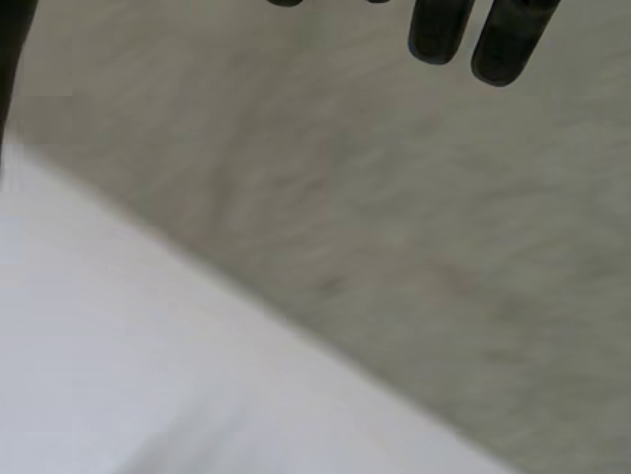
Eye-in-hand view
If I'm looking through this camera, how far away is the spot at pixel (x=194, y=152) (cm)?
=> About 74.3 cm
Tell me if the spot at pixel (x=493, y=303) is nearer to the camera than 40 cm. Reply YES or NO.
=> NO
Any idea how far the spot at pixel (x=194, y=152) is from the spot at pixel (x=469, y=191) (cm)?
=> About 33.8 cm
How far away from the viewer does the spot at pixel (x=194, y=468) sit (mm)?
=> About 444 mm
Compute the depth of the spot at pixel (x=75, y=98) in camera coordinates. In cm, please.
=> About 76.8 cm
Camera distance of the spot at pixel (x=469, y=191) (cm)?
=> About 67.7 cm
